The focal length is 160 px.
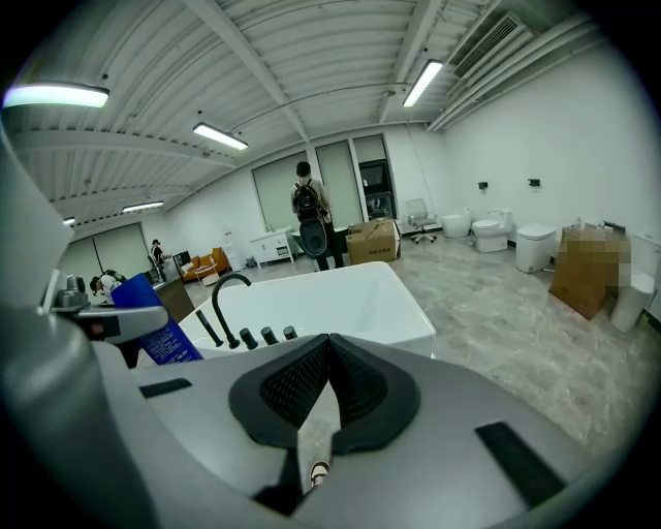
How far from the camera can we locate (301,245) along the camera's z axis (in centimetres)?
338.4

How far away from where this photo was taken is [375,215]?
12.560ft

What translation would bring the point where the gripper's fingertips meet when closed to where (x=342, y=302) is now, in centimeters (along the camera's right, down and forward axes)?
(8.6, 24.0, 105.9)

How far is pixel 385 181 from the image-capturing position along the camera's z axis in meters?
3.548

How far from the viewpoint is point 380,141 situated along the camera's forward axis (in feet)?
10.518

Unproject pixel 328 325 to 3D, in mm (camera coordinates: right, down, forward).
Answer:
(-24, 495, 1190)

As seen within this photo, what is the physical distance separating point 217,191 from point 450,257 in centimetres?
583.4

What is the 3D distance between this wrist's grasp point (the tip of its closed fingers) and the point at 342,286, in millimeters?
1056

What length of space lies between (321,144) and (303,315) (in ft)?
12.907

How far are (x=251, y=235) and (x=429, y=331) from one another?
457.3 centimetres

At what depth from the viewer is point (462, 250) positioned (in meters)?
2.189

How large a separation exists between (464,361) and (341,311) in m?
0.925

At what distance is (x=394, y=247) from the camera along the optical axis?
235.4cm

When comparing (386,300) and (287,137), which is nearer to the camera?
(386,300)

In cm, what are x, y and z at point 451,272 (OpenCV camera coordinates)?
(151.9, 10.9, 169.9)

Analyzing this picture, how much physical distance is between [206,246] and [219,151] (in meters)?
3.093

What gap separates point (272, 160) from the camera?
3.467 m

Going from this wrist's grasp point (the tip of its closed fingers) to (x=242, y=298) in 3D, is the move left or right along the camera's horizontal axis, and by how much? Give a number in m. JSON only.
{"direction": "left", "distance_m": 0.779}

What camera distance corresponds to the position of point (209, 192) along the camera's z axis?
377.9cm

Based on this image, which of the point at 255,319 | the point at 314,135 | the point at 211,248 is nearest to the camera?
the point at 255,319

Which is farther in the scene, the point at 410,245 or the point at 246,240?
the point at 246,240

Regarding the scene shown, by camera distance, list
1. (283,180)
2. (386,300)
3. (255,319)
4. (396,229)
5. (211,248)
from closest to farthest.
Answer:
(386,300), (255,319), (396,229), (283,180), (211,248)

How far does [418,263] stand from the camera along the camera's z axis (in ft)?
7.102

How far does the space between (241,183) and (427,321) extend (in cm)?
488.5

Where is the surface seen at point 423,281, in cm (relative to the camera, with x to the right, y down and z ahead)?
(109.5, 21.3, 170.1)

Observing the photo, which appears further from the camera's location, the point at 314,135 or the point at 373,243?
the point at 314,135

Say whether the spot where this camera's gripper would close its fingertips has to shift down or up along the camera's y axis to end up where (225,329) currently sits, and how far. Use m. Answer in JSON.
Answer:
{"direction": "down", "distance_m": 0.214}
